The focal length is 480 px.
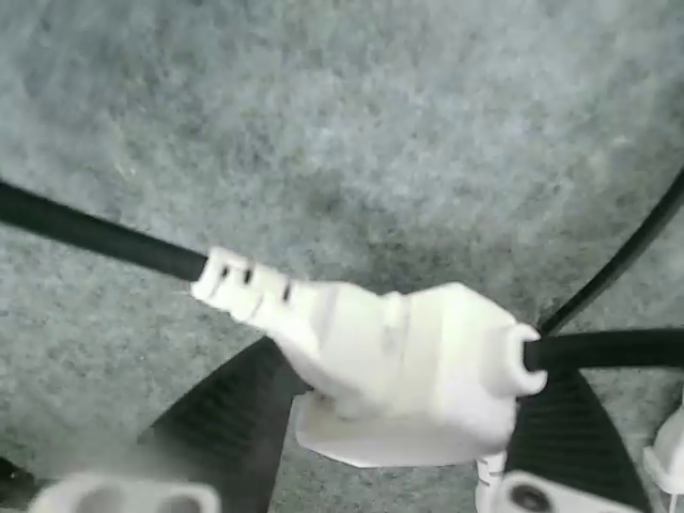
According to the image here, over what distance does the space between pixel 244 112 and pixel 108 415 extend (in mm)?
105

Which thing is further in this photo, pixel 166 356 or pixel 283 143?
pixel 166 356

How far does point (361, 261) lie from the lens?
0.123 meters

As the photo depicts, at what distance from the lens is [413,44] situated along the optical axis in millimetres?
100

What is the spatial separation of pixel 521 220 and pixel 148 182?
0.287 ft

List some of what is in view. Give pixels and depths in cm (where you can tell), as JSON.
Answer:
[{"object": "grey carpet", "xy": [353, 128], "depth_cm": 10.6}, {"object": "white plug", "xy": [390, 337]}]

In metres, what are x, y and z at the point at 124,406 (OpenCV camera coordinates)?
(-0.064, 0.046, 0.147)

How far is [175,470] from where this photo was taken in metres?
0.081

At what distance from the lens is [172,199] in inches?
4.39

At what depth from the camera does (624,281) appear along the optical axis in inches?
4.93

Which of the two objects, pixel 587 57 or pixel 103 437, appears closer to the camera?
pixel 587 57

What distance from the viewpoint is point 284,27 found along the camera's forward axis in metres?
0.096

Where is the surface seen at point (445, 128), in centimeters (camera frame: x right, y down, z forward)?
(2.4, -2.8, 10.9)

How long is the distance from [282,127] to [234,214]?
0.023 meters

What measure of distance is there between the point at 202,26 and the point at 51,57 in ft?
0.100

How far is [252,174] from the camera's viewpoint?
0.356ft

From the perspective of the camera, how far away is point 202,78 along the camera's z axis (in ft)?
0.323

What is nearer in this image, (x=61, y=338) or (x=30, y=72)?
(x=30, y=72)
